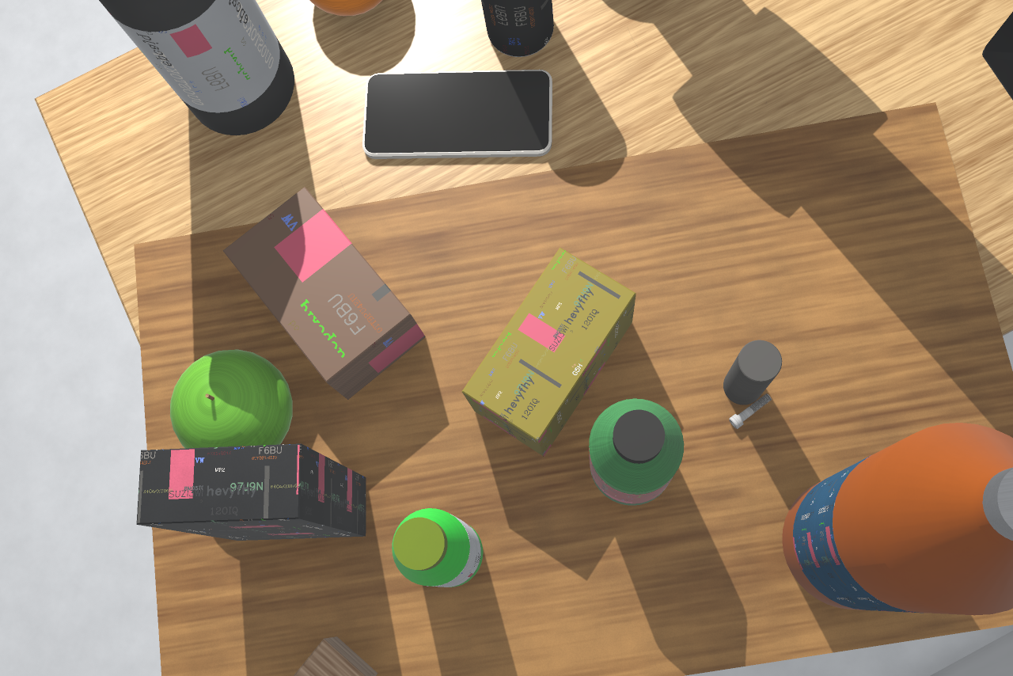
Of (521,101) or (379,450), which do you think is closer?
(379,450)

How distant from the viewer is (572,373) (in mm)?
667

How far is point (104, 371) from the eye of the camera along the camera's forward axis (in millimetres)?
1622

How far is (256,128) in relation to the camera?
813 mm

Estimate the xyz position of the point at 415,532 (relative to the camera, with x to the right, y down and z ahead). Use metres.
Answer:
(-0.053, 0.113, 0.597)

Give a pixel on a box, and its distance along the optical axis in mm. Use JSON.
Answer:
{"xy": [324, 294], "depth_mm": 708}

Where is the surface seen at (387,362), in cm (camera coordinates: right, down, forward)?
(-8.6, 1.8, 74.6)

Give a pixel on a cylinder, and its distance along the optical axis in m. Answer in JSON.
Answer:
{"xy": [752, 372], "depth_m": 0.652}

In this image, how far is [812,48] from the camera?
79.3 centimetres

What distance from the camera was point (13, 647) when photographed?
1.528 metres

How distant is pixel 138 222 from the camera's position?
2.643 feet

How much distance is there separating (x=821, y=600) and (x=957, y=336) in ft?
0.692

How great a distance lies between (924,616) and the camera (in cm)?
68.4

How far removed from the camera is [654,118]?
2.593 feet

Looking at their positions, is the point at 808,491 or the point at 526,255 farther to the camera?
the point at 526,255

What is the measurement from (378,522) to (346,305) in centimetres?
15.6

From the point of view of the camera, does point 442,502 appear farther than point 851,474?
Yes

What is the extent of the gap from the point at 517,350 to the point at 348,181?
0.222 metres

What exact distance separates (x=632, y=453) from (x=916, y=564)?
178 mm
